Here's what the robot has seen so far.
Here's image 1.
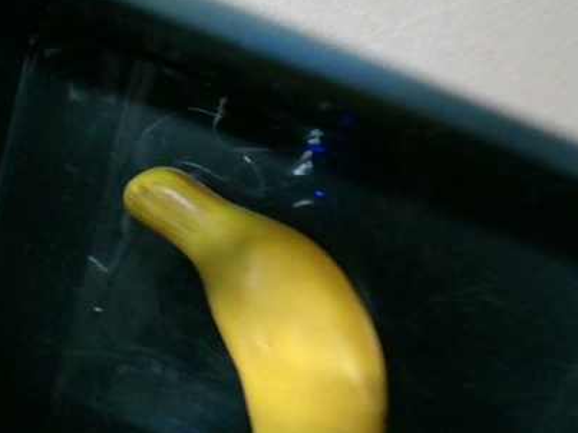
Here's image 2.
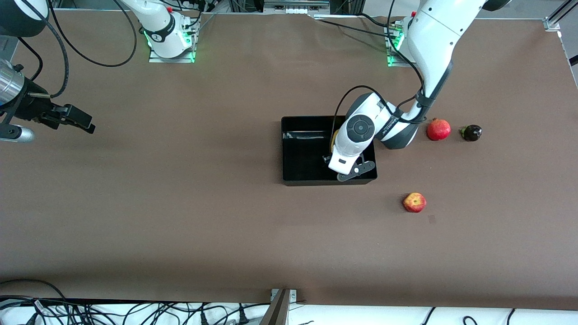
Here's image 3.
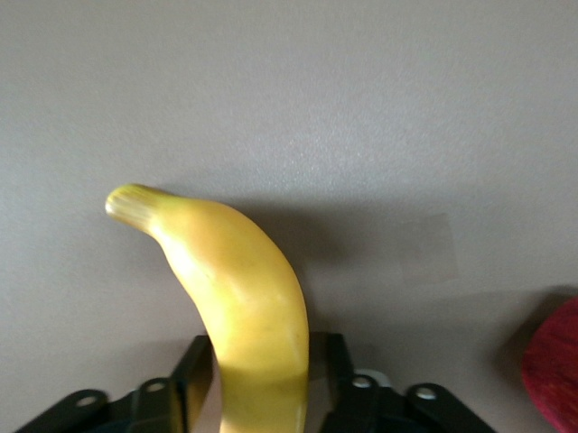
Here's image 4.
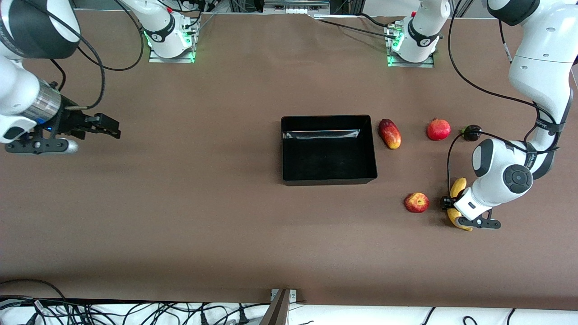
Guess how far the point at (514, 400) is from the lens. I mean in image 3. 15.3 cm
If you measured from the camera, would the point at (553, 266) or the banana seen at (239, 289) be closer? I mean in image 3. the banana seen at (239, 289)
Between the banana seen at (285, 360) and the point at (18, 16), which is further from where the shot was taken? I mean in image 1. the point at (18, 16)
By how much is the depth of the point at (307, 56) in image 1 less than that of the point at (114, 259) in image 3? 4.6 cm
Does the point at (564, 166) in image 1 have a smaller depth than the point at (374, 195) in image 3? yes
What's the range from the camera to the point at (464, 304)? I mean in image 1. 16.3 cm
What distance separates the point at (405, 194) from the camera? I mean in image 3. 14.8 cm
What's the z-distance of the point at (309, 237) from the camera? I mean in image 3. 15.2 cm
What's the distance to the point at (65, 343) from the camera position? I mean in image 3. 16.1 cm
